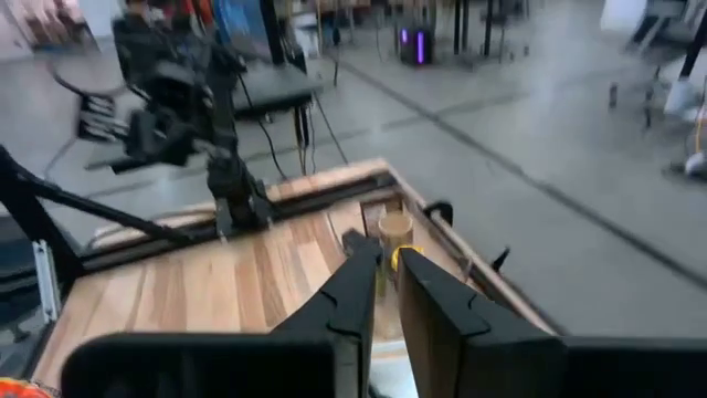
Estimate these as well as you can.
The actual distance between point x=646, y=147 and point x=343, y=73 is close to 146.5 in.
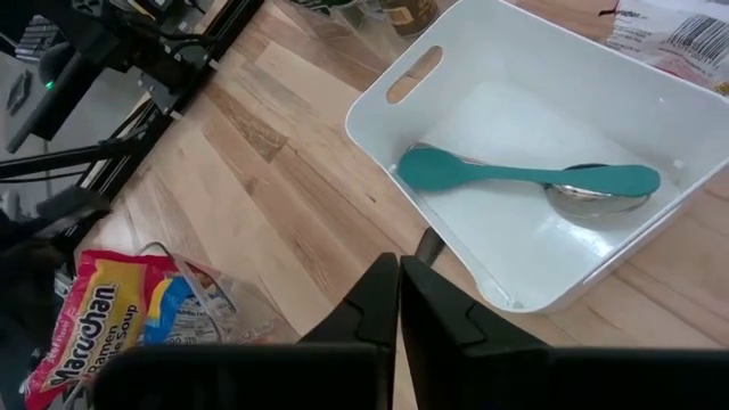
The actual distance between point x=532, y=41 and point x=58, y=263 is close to 16.9 in.
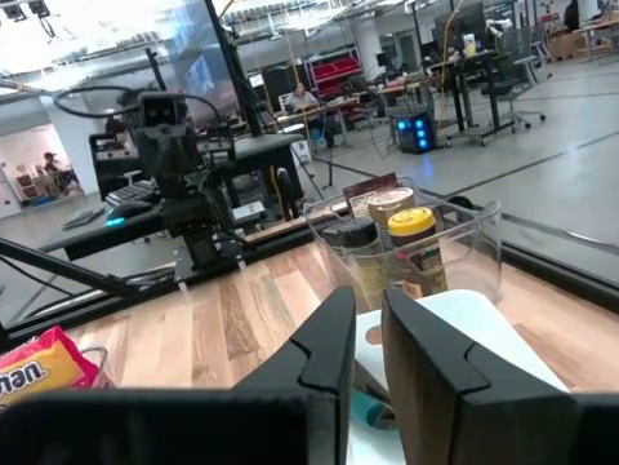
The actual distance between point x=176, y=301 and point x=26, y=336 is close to 10.1 in.
